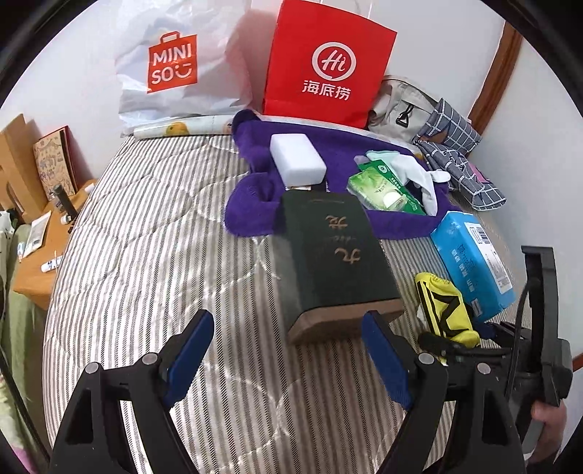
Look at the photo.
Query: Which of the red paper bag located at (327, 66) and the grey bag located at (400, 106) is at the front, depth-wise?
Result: The red paper bag.
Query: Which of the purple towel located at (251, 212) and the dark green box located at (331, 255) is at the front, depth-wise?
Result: The dark green box.
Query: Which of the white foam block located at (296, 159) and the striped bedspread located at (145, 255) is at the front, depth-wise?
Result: The striped bedspread.
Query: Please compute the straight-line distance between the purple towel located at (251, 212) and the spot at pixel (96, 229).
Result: 197 millimetres.
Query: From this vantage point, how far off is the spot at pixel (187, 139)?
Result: 319 millimetres.
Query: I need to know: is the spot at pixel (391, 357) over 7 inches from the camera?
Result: No.
